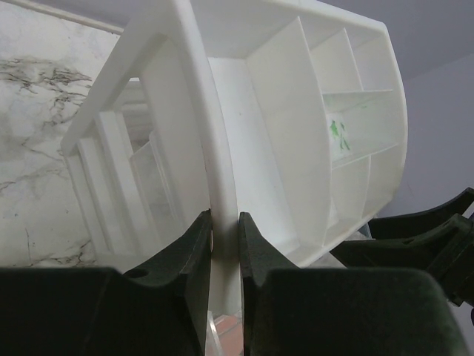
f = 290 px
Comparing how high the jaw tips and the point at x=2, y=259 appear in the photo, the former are higher.
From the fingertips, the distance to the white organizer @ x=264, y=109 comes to 4.6 inches.
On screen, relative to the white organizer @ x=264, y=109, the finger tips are lower.
